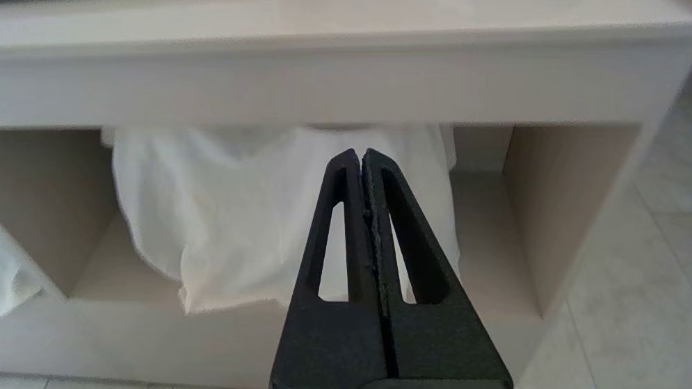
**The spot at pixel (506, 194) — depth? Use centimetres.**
It's roughly 90.5 centimetres from the lens.

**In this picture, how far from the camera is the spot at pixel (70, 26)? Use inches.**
I'd estimate 16.7 inches.

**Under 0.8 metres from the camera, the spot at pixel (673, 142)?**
No.

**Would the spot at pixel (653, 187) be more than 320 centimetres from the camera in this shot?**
No.

